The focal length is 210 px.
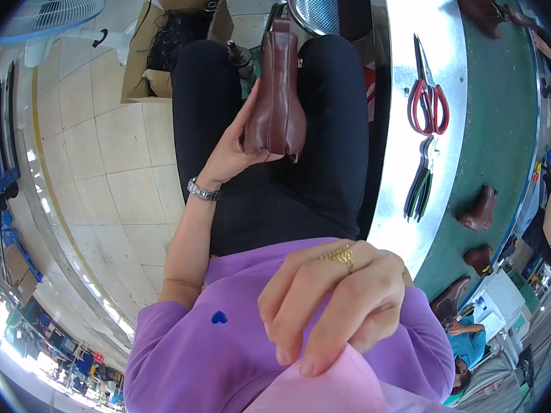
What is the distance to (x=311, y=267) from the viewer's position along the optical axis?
0.319ft

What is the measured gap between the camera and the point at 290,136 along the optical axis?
0.657 ft

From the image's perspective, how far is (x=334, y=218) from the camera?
36.1 centimetres

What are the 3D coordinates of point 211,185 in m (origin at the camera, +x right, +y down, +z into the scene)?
(-0.095, -0.031, 0.303)

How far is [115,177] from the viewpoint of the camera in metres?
1.059

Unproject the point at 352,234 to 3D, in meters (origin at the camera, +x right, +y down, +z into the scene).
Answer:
(0.155, 0.056, 0.402)

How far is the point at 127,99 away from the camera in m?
0.560

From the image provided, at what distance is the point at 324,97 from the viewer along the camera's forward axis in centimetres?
28.4

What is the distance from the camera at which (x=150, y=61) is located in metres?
0.564

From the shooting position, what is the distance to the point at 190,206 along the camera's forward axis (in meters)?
0.312

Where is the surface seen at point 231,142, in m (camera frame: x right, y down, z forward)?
(-0.059, -0.087, 0.275)

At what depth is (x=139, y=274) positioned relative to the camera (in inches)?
58.70
